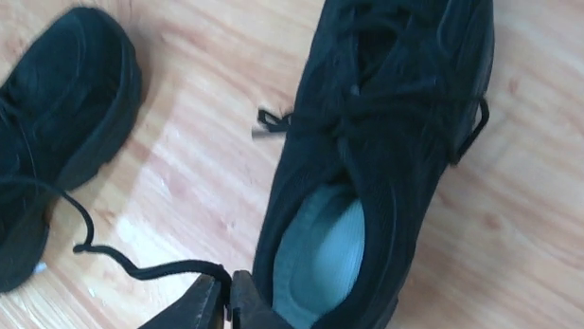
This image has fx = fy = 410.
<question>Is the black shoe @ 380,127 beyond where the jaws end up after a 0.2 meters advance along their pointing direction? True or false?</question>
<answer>false</answer>
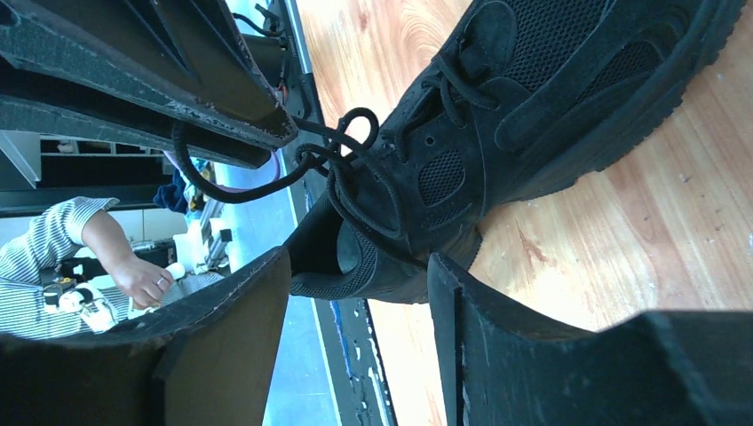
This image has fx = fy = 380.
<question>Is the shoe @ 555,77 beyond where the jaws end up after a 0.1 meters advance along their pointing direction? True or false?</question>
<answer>false</answer>
